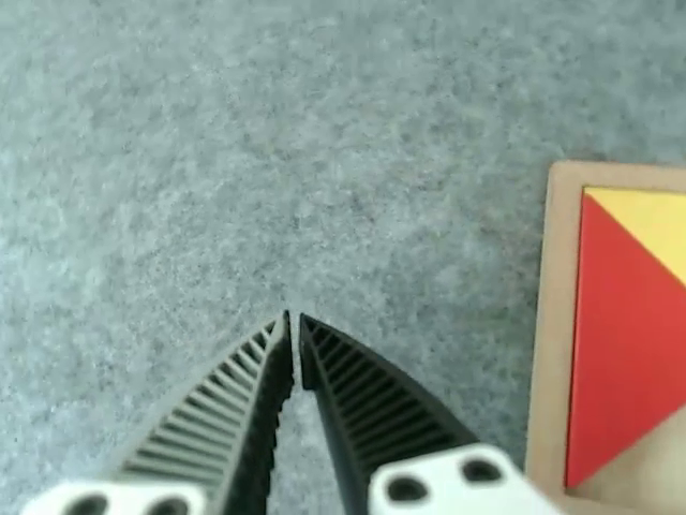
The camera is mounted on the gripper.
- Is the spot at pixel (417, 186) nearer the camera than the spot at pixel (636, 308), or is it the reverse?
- the spot at pixel (636, 308)
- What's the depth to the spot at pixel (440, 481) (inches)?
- 2.8 in
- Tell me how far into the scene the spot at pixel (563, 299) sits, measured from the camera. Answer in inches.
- 6.3 in
